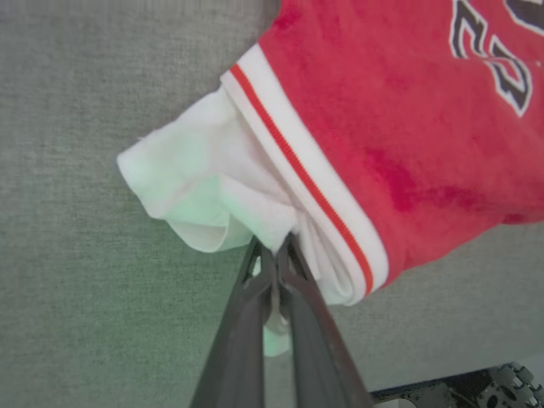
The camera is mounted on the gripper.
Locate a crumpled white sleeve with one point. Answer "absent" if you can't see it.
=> [187, 181]
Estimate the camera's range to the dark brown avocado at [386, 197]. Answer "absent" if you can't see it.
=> absent
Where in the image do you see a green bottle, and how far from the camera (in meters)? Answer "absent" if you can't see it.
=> absent
